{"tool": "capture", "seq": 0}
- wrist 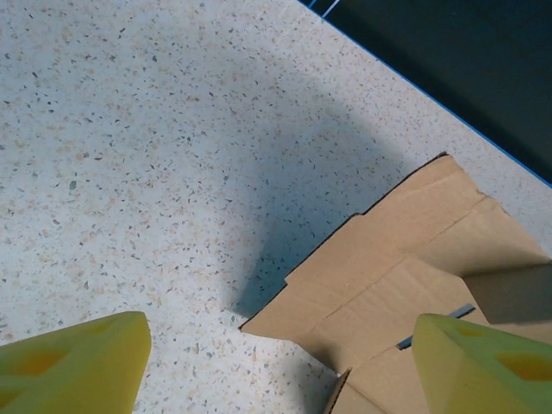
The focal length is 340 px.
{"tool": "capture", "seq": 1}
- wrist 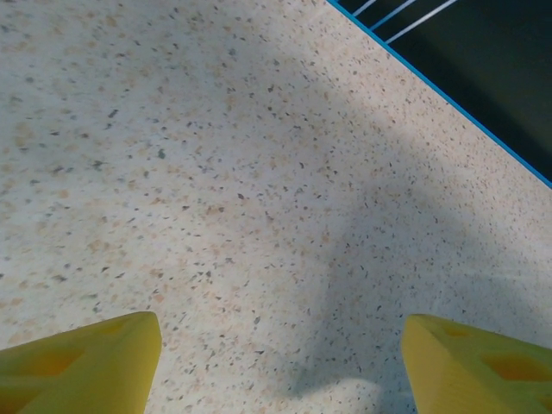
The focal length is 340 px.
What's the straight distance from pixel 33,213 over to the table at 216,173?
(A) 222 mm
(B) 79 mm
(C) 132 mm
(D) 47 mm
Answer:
(B) 79 mm
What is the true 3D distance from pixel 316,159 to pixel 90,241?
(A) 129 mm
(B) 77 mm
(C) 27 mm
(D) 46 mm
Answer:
(A) 129 mm
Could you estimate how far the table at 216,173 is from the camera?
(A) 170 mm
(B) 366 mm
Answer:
(A) 170 mm
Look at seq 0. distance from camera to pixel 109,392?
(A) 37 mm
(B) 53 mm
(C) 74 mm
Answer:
(C) 74 mm
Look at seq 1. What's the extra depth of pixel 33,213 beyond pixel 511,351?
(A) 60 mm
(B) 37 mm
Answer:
(A) 60 mm
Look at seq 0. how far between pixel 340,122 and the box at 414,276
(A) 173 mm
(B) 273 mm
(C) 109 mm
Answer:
(A) 173 mm
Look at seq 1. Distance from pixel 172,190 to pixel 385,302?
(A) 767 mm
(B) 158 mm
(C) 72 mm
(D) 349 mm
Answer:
(B) 158 mm
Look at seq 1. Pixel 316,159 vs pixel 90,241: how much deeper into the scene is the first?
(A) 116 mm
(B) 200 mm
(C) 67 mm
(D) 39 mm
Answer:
(C) 67 mm
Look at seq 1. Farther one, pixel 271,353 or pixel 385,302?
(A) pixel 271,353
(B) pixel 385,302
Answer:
(B) pixel 385,302
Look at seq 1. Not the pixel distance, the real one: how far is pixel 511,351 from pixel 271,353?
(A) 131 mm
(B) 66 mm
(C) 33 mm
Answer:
(A) 131 mm
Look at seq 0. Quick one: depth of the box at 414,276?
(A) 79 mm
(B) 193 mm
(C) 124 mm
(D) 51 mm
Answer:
(B) 193 mm
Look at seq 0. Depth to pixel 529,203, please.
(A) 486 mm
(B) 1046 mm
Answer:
(A) 486 mm
